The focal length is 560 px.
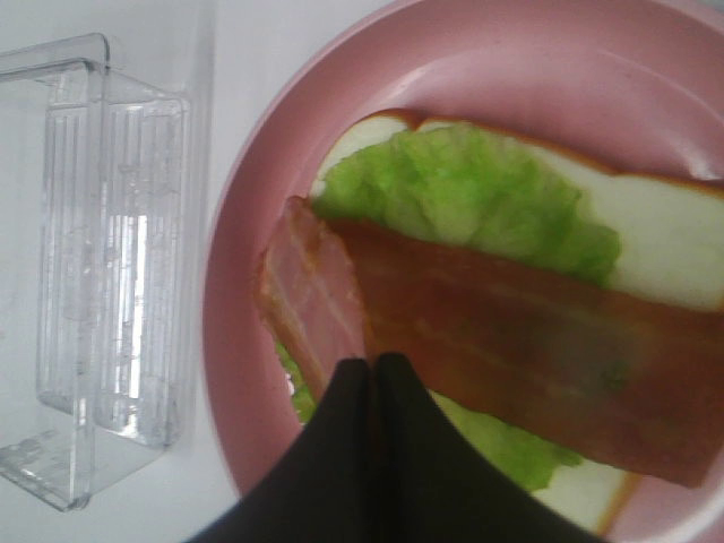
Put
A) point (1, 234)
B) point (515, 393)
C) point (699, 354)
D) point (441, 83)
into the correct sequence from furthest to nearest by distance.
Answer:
point (1, 234), point (441, 83), point (515, 393), point (699, 354)

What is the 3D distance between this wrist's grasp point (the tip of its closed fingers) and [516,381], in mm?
53

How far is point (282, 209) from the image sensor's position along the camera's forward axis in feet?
0.720

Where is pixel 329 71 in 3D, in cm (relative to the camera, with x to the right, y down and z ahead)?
(-1.1, -6.0, 19.1)

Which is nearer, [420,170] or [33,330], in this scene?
[420,170]

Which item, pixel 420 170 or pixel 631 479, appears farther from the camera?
pixel 420 170

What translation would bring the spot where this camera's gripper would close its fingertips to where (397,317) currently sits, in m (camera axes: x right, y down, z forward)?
(0.011, -0.011, 0.052)

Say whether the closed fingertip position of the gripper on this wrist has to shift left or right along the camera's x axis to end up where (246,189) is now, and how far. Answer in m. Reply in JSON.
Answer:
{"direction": "left", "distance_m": 0.044}

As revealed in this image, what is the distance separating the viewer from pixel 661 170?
0.509 feet

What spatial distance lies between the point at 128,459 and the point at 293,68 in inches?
7.78

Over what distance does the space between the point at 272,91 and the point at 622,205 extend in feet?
0.497

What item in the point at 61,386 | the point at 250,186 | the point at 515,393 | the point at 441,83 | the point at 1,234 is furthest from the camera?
the point at 1,234

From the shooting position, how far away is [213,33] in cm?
25.6

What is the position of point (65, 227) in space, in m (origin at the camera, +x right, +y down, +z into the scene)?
(-0.167, -0.013, 0.320)

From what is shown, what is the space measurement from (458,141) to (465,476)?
10.8cm

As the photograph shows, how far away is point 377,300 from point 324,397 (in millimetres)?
78

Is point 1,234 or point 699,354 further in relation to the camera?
point 1,234

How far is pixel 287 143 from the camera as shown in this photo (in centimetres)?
20.8

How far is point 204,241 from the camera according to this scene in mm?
262

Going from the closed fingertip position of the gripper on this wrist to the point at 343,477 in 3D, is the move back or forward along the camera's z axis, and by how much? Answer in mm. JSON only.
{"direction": "back", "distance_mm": 46}

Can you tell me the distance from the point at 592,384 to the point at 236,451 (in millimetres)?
133

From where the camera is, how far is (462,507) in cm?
6.7

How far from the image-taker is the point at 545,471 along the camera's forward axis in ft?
0.505

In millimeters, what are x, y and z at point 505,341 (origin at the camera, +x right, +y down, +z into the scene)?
(39, 25, 154)

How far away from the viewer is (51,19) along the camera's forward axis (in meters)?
0.326

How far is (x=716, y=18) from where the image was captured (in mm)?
126

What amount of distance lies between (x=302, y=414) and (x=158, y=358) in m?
0.116
